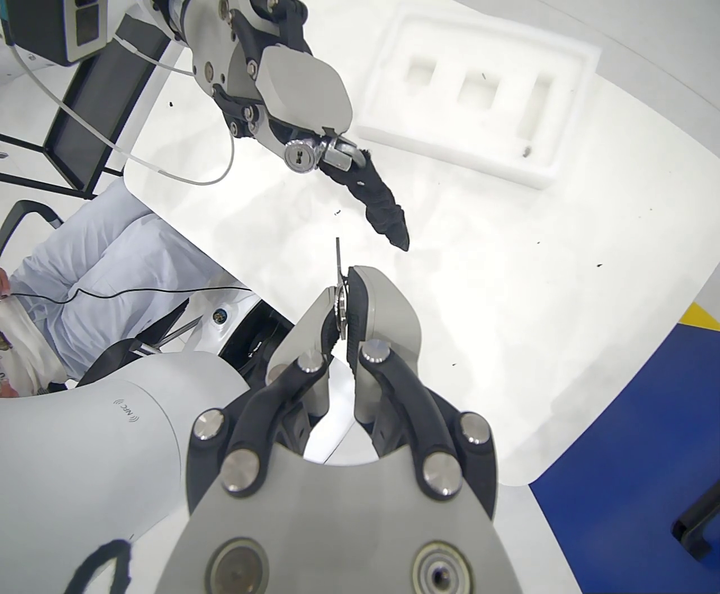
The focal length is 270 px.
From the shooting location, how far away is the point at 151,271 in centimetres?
66.1

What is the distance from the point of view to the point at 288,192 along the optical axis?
0.487m

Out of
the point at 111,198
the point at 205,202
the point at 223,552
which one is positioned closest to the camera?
the point at 223,552

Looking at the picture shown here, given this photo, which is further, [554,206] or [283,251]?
[283,251]

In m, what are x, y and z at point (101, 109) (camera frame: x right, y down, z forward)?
(-0.830, -0.568, 0.812)

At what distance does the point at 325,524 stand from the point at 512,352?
44.7 centimetres

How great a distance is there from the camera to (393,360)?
8.4cm

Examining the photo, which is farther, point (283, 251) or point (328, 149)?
point (283, 251)

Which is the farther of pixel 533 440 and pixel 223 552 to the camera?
pixel 533 440

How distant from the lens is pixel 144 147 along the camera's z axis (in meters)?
0.551

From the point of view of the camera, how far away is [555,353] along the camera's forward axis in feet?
1.306

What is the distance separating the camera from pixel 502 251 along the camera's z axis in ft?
1.352

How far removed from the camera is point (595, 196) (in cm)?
37.9

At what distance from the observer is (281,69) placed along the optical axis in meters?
0.133

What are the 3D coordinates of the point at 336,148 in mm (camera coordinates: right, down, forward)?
(-11, -79, 157)

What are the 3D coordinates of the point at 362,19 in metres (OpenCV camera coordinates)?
(0.014, -0.459, 0.444)

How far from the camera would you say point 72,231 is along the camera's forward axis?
65.9 cm

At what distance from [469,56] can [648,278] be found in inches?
16.68

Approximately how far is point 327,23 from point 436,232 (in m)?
0.424

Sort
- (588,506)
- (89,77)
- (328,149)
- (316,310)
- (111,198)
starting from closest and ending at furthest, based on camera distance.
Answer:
(316,310)
(328,149)
(588,506)
(111,198)
(89,77)

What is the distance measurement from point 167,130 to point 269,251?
0.345m

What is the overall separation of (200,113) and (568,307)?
2.444ft

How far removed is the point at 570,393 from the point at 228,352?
83.0 centimetres
